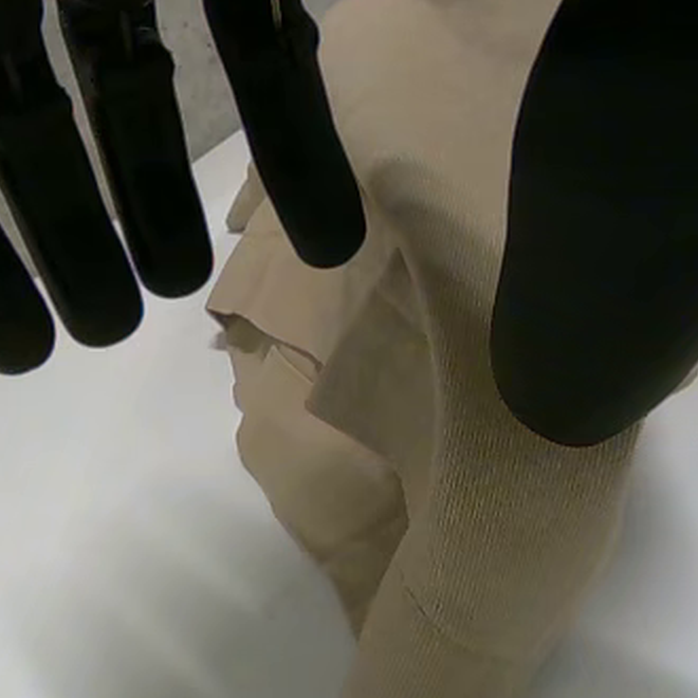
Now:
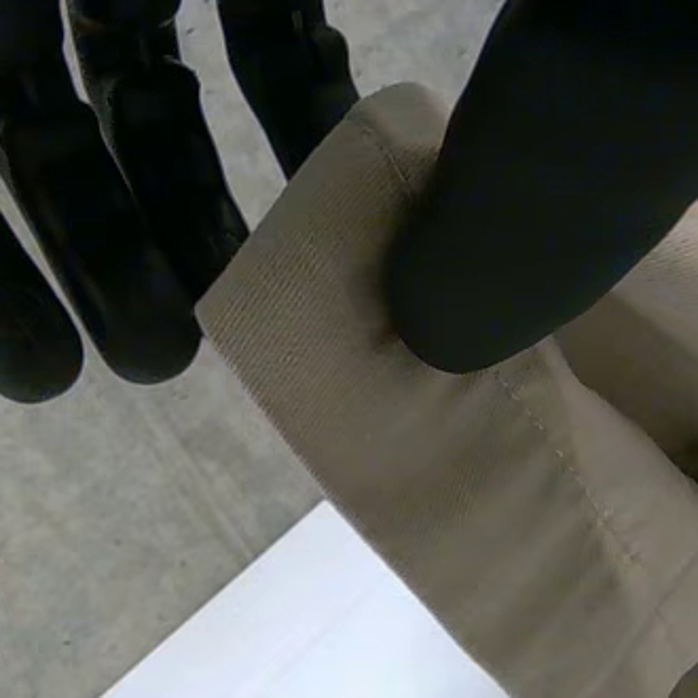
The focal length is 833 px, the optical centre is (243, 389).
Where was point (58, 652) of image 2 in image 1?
out of view
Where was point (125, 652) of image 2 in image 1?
out of view
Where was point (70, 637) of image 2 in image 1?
out of view
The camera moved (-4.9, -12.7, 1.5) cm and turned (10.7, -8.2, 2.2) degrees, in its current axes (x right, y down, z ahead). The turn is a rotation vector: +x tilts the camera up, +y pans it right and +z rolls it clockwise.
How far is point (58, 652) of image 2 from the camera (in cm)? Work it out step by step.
Match in image 1: out of view, so can't triangulate
Depth by eye ≈ 64.2 cm
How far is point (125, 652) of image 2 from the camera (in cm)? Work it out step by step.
Match in image 1: out of view, so can't triangulate
Depth by eye ≈ 66.1 cm
